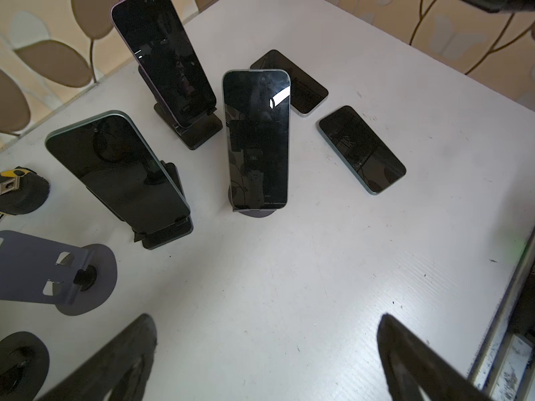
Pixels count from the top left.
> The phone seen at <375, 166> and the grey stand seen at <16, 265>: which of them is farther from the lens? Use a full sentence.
Given the phone seen at <375, 166> and the grey stand seen at <16, 265>, the farther one from the lens is the phone.
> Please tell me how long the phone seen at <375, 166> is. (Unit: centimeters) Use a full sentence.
Based on the photo, the length of the phone seen at <375, 166> is estimated at 14.5 cm.
